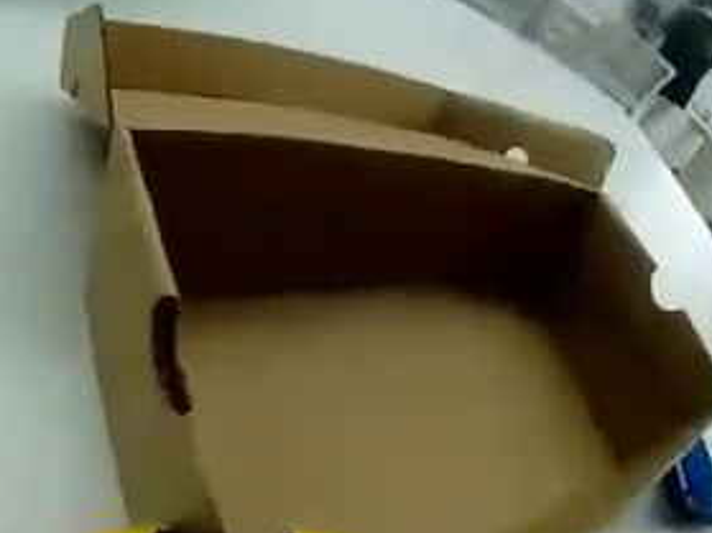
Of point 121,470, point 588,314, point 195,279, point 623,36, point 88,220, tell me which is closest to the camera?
point 121,470

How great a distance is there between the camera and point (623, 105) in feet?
9.916

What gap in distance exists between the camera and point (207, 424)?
0.175 meters

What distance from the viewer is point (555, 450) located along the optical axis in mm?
255

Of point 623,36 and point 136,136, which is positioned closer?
point 136,136

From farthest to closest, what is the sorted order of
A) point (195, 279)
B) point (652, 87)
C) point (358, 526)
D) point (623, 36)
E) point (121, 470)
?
point (652, 87), point (623, 36), point (195, 279), point (358, 526), point (121, 470)

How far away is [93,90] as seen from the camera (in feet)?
0.580

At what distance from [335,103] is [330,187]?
0.529 ft

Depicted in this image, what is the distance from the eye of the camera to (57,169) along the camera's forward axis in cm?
23.8

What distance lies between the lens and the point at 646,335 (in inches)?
11.47

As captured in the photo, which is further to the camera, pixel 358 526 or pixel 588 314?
pixel 588 314

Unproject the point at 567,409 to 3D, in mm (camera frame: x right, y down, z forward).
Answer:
(125, 79, 286)

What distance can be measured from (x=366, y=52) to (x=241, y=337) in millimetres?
417

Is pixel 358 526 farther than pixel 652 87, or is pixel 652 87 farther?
pixel 652 87

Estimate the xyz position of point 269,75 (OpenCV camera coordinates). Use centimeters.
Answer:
(-4.9, -11.7, 31.0)

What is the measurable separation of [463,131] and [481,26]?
652 mm

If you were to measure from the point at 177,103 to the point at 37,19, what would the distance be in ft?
0.602

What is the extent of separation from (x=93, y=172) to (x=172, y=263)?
0.101m

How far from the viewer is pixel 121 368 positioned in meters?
0.142

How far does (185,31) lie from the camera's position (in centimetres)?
26.8

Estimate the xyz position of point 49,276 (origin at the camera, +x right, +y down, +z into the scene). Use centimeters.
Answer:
(-12.7, 0.4, 19.9)

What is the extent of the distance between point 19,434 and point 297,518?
102 millimetres

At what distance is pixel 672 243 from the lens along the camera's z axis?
678mm
